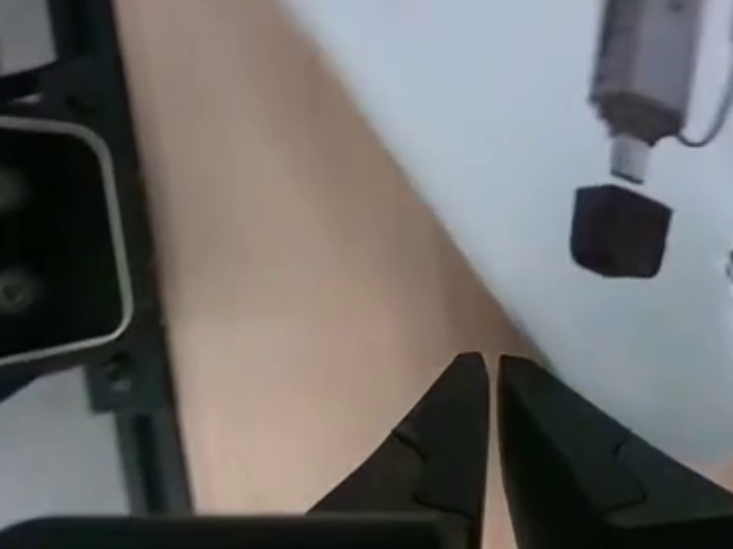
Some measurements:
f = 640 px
(1) Say the depth of point (440, 383). [centimeters] Don't use digits.
Solution: nine centimetres
(2) Straight-line distance, point (534, 188) to point (344, 194)? [centimeters] Don't use digits.
Solution: four centimetres
(3) Point (427, 491) and point (493, 438): distance? [centimeters] Don't use digits.
Solution: five centimetres
(4) So how far away from us is point (10, 260) in this picture? [centimeters] Don't use digits.
Solution: twelve centimetres
(5) Give me the range from the camera to point (696, 10). [centimeters] Don't use digits.
Solution: eight centimetres
